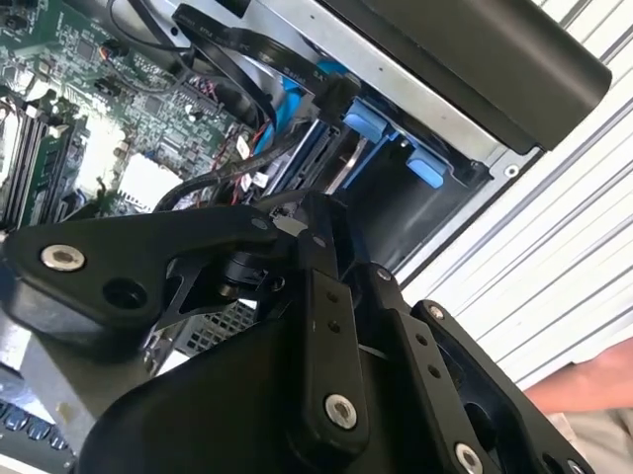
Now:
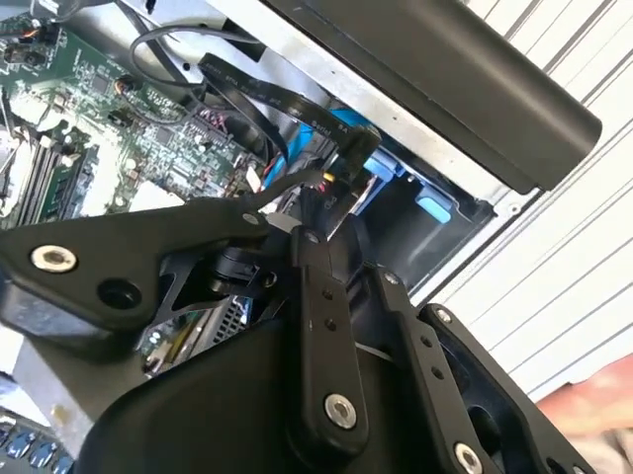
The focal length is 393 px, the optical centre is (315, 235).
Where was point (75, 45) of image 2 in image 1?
[57, 8]
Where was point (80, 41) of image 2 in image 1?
[62, 4]
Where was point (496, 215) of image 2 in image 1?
[492, 178]
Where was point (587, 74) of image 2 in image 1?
[601, 34]
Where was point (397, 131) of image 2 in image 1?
[383, 85]
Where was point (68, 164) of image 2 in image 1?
[56, 135]
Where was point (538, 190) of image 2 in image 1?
[538, 149]
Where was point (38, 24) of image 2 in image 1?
out of view
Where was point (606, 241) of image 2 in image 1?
[615, 216]
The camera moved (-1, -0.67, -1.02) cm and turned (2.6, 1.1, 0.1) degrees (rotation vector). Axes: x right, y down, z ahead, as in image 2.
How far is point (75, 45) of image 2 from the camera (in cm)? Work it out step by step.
Match in image 1: (57, 8)
Lens distortion: small
Without the rotation = (57, 8) rotated by (-2.6, -1.1, -0.1) degrees = (52, 29)
Disparity in x = 52 - 75 = -23 px
Pixels from centre = 52 - 315 = -263 px
Depth = (focal length * move right - pixels from centre * move ahead) / disparity = (393 * (-1) - (-263) * (-1.02)) / (-23) = (-393 - 268.26) / (-23) = -661.26 / (-23) = 28.8 cm
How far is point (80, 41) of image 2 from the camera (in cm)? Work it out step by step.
Match in image 1: (62, 4)
Lens distortion: small
Without the rotation = (62, 4) rotated by (-2.6, -1.1, -0.1) degrees = (57, 25)
Disparity in x = 57 - 80 = -23 px
Pixels from centre = 57 - 315 = -258 px
Depth = (focal length * move right - pixels from centre * move ahead) / disparity = (393 * (-1) - (-258) * (-1.02)) / (-23) = (-393 - 263.16) / (-23) = -656.16 / (-23) = 28.5 cm
